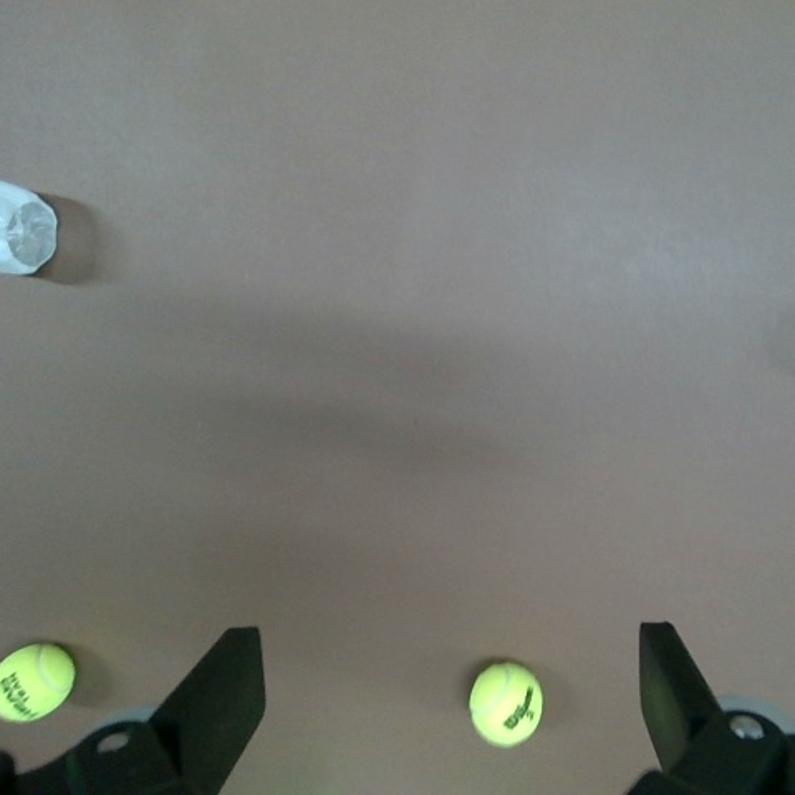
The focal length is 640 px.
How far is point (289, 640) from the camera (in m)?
0.632
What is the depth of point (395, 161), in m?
0.542
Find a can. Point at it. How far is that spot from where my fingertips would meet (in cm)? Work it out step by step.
Where the fingertips would meet: pixel (452, 633), depth ≈ 16.4 cm
Can: pixel (4, 227), depth ≈ 51.0 cm
Ahead = object depth − fingertip depth = 51.0 − 16.4 = 34.6 cm
Right of the fingertips ≈ -38.3 cm
Down from the fingertips ≈ -19.8 cm
Straight-line distance = √(ahead² + right² + down²) = √(34.6² + (-38.3)² + (-19.8)²) = 55.3 cm
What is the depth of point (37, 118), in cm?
55.2
